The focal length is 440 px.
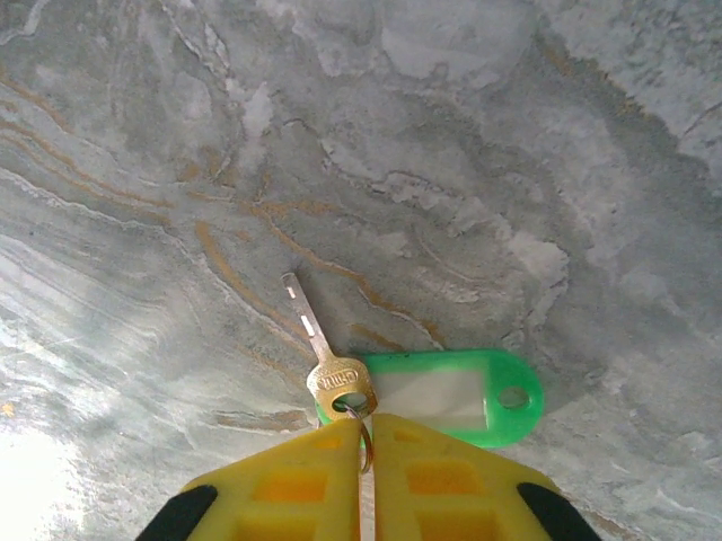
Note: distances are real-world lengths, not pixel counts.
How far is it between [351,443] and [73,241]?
7.8 cm

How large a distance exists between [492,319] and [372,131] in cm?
4.4

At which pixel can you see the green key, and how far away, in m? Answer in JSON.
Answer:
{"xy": [339, 381], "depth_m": 0.095}

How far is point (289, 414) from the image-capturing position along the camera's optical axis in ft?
0.347

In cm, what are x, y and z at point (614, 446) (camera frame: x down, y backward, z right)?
(3.7, -9.3, 5.3)

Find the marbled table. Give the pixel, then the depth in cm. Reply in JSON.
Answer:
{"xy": [474, 135], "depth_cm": 7.8}

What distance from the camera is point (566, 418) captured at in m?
0.093

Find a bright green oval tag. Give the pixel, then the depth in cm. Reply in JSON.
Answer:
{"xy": [457, 391], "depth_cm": 9.5}

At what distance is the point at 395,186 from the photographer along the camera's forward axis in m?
0.084

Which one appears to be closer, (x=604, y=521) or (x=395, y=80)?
(x=395, y=80)

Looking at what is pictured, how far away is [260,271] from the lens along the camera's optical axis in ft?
0.311

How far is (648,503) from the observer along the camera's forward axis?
9.6 cm

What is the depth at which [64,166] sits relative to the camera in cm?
9.5

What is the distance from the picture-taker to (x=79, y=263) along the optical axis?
0.103 m

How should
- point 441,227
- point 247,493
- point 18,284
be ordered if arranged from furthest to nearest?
point 18,284, point 441,227, point 247,493

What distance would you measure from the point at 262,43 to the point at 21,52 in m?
0.052

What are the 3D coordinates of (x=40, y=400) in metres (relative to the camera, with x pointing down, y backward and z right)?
(0.036, -0.120, -0.089)

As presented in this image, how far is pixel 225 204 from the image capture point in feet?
0.299

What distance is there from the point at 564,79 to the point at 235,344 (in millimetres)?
85
